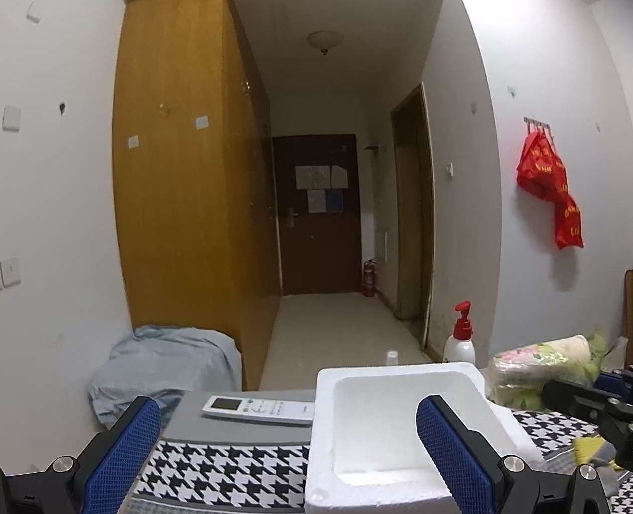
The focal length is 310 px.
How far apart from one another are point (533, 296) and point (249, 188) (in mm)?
1812

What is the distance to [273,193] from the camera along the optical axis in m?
3.79

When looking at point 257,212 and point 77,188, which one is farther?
point 257,212

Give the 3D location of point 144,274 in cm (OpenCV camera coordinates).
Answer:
(-84.4, 6.3, 136.2)

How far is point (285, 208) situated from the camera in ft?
12.76

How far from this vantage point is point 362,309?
336.7 cm

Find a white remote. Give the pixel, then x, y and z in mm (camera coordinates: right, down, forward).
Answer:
[258,409], at (-94, 248, 456)

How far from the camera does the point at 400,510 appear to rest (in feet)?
0.44

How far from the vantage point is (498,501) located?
0.05 meters

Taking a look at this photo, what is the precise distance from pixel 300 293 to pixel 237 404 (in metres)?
3.58

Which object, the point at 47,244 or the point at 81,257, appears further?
the point at 81,257

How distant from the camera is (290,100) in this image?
369.9 centimetres

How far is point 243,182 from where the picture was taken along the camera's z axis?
1770 millimetres

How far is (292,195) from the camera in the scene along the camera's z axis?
387.2 cm

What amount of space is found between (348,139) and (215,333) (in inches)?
125.88

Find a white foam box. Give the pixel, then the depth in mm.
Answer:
(406, 455), 305 mm

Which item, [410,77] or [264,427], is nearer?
[264,427]

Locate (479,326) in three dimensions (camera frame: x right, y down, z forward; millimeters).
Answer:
(902, 345, 1501)

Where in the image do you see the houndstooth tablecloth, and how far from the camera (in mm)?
(225,476), 321 mm

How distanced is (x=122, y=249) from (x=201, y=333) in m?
0.59
